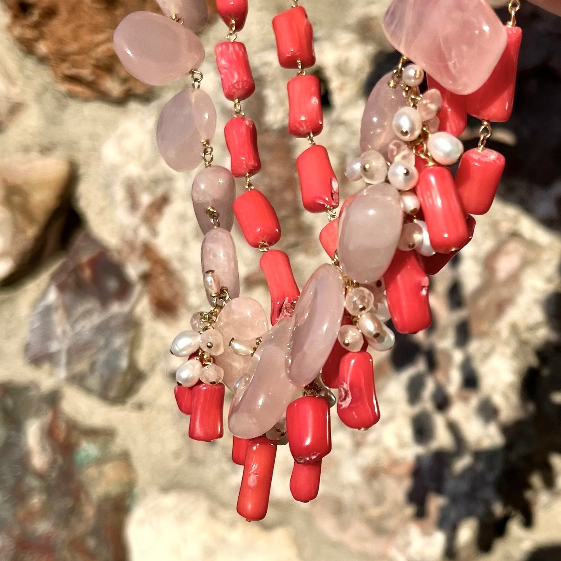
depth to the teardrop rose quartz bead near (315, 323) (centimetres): 16.9
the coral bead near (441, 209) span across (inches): 0.3
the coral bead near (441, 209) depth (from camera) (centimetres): 16.2
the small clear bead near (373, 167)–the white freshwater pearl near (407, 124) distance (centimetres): 1.1
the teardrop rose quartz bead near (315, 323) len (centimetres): 2.5
